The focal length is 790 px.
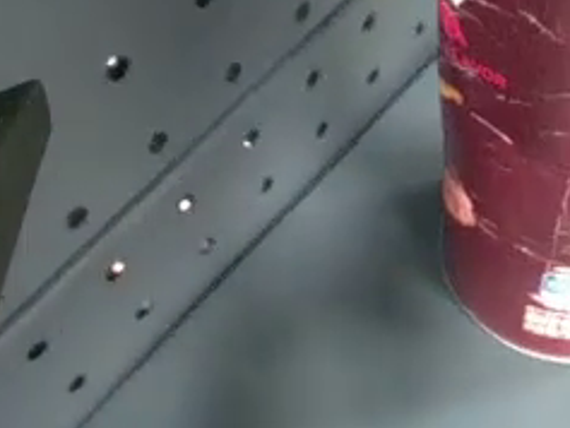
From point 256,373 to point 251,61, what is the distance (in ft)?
0.272

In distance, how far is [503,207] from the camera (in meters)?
0.156

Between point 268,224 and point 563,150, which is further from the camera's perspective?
point 268,224

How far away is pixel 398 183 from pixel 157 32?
0.343ft

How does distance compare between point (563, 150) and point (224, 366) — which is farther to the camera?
point (224, 366)

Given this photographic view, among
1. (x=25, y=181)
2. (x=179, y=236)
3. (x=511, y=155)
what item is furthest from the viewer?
(x=179, y=236)

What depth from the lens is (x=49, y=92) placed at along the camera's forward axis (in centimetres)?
14.3

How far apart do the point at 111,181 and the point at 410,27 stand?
11.6 centimetres

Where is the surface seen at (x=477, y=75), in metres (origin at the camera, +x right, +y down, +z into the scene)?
(0.033, -0.024, 0.133)

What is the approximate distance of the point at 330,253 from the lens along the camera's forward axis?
22.8 centimetres

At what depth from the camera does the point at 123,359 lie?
20.2 centimetres

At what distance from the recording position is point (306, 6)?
0.192m

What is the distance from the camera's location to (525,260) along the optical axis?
0.165 metres

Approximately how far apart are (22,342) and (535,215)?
0.109m

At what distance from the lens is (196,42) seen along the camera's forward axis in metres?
0.166

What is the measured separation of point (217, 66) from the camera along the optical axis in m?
0.176

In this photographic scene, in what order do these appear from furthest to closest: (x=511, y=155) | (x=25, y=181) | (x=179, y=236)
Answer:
(x=179, y=236) > (x=511, y=155) > (x=25, y=181)

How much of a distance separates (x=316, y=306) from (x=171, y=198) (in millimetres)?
57

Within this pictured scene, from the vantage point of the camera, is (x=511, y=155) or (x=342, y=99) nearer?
(x=511, y=155)

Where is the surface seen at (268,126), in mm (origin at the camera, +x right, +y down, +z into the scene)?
(-4, -23, 202)

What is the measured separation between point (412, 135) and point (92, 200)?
11.6cm

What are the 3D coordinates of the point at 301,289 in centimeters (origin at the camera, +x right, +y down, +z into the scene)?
(0.5, 2.1, 22.4)

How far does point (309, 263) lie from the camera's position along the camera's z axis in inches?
8.95
